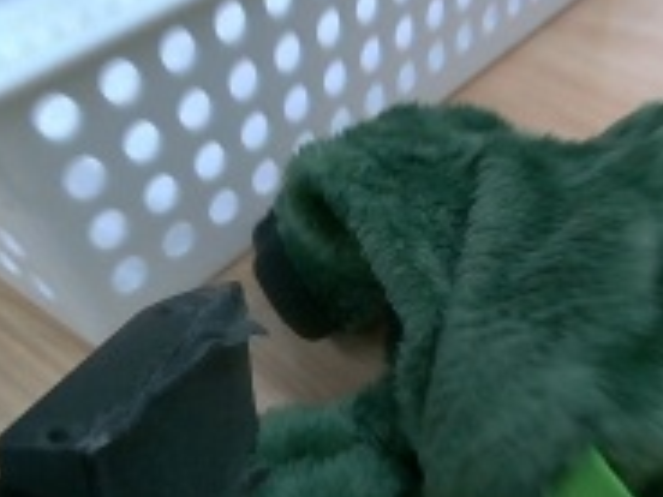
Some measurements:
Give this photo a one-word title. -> Fuzzy
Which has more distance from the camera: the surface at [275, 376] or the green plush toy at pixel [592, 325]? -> The surface at [275, 376]
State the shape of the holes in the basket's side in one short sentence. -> The holes are round.
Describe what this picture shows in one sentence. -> A fuzzy dark green item lies on a light wood-look surface beside a white plastic basket with holes, with dark gripper fingers reaching in close to it.
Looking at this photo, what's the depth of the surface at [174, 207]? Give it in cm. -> Roughly 20.3 cm
